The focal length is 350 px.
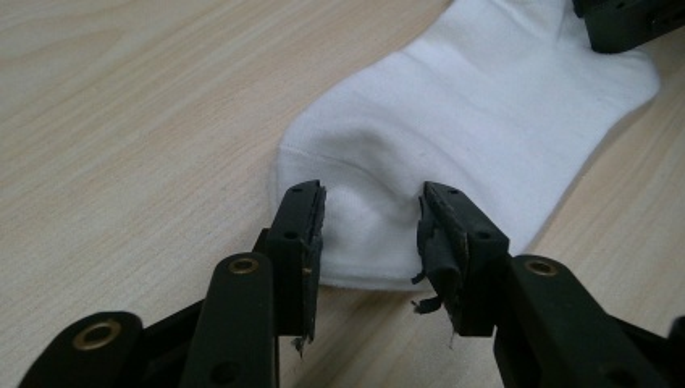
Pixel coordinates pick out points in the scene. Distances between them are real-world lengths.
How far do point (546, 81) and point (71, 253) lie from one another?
0.186 meters

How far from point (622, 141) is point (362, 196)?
121 mm

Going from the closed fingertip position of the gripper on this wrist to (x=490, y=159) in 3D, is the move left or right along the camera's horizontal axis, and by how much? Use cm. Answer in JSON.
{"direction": "right", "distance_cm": 4.1}

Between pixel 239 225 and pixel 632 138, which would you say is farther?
pixel 632 138

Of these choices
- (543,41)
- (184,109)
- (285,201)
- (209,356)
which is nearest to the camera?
(209,356)

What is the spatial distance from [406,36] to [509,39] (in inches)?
1.79

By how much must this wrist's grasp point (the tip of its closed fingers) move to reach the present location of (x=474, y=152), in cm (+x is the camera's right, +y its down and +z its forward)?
(3.5, -2.2, 0.6)

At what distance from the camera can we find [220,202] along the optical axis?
0.118 meters

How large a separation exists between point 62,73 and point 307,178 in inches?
4.38

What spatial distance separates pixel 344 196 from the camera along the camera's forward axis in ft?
0.337

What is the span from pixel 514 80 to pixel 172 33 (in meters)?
0.146

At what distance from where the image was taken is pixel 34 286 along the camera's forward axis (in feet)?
0.334

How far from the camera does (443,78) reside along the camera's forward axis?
0.453 ft

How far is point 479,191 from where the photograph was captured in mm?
110

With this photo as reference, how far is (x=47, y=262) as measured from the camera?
0.105 meters

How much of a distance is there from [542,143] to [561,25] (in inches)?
2.96

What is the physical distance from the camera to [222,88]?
13.9 centimetres

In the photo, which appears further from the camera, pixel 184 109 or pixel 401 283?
pixel 184 109

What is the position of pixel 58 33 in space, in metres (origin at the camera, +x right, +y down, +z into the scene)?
(-0.117, -0.067, 0.144)

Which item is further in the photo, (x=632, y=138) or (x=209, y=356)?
(x=632, y=138)

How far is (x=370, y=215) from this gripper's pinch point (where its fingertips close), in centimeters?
1.2

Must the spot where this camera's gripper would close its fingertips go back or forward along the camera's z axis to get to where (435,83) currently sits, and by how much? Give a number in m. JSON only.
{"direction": "forward", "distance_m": 0.022}

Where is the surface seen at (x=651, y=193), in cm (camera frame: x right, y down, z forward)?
(12.0, 0.0, 13.5)

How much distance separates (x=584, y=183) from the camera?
134 mm

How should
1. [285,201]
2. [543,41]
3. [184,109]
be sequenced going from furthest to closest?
[543,41] > [184,109] > [285,201]

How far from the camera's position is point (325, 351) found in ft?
0.331

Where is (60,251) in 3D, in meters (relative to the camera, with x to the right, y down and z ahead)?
(-0.087, 0.018, 0.107)
